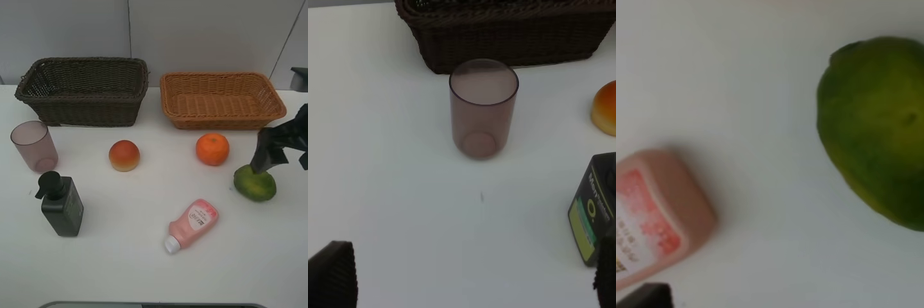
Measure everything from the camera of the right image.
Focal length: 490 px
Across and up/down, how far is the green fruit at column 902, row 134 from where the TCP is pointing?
Right 18 mm, up 19 mm.
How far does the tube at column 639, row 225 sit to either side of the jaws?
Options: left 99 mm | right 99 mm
left 99 mm
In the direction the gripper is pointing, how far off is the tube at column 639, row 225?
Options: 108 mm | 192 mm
108 mm
